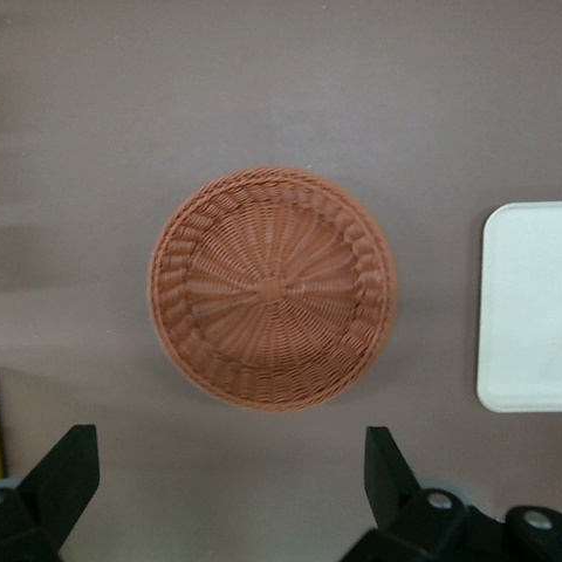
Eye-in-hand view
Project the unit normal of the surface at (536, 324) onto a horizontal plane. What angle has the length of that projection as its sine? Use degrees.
~0°.
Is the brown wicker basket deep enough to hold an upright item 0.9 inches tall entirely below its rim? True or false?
True.
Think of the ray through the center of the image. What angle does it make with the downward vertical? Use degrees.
~9°.
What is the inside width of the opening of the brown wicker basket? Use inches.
~10.8 inches.
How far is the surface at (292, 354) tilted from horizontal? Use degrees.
~3°.
